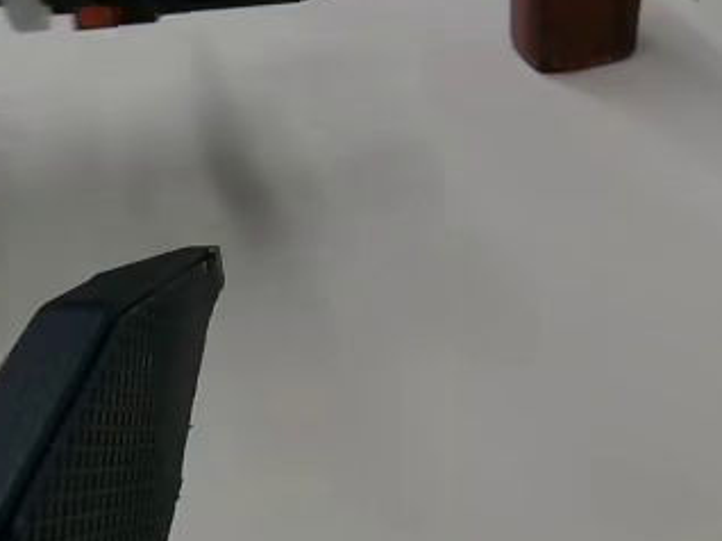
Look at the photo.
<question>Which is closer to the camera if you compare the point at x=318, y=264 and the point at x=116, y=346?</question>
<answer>Should be the point at x=116, y=346.</answer>
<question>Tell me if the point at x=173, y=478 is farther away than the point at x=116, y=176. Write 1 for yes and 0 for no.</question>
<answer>0</answer>
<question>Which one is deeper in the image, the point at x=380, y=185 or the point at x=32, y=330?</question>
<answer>That's the point at x=380, y=185.</answer>
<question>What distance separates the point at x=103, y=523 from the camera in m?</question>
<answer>Approximately 0.072 m.</answer>
